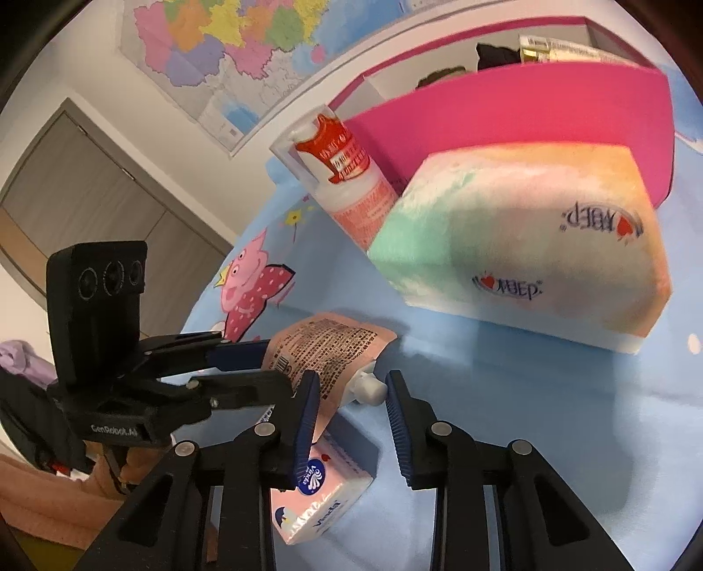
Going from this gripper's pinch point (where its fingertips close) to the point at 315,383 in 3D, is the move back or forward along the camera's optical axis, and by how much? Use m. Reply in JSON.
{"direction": "back", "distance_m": 0.021}

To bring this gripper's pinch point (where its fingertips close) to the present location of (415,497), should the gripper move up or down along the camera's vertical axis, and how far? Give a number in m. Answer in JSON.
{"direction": "down", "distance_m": 0.048}

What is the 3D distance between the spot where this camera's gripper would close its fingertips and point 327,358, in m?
0.019

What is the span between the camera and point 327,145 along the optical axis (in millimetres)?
123

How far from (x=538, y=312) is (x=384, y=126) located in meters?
0.136

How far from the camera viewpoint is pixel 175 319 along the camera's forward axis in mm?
1181

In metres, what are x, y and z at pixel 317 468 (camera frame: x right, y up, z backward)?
(-0.016, -0.073, -0.108)

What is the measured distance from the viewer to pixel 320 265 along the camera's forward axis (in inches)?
9.82

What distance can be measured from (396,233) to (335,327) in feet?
0.207

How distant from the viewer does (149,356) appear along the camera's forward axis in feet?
0.478

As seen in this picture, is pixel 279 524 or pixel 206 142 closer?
pixel 279 524

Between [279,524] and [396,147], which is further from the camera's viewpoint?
[396,147]

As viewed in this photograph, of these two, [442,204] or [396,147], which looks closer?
[442,204]

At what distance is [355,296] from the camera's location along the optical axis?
19.6 cm

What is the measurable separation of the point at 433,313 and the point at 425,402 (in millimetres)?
66

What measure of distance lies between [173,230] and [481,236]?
1.490 m

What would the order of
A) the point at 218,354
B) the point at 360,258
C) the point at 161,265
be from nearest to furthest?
1. the point at 218,354
2. the point at 360,258
3. the point at 161,265

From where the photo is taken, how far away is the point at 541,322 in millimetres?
92

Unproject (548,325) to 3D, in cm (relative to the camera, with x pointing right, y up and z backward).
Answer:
(8.0, -0.7, -9.0)

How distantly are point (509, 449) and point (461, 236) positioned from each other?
0.075 meters

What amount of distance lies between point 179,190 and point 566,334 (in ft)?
5.128

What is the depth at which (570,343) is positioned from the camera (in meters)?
0.091

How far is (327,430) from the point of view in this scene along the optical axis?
14.8 cm

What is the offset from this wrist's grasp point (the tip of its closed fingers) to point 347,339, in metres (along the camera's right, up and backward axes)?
(-0.004, 0.021, -0.009)

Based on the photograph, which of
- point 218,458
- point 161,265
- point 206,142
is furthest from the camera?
point 161,265

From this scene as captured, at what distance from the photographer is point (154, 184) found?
3.340 ft

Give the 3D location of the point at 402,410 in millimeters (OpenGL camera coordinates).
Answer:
(17, -35, -89)
